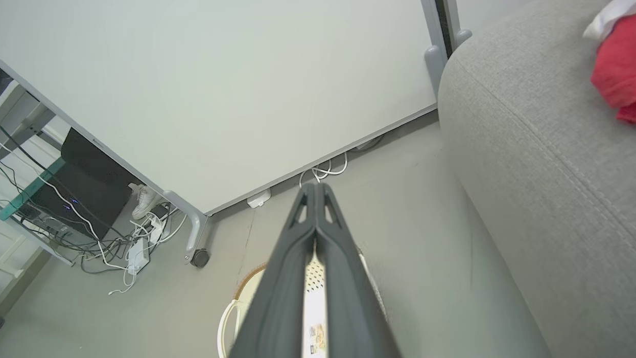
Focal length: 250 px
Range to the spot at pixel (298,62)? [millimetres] Approximately 624 millimetres
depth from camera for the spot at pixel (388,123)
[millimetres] Approximately 753 millimetres
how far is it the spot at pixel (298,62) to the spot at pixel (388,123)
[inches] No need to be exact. Approximately 13 inches
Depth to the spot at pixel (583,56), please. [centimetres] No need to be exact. Approximately 22 centimetres
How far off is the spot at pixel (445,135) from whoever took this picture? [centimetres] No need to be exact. Approximately 45 centimetres
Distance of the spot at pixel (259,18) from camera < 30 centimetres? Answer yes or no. No
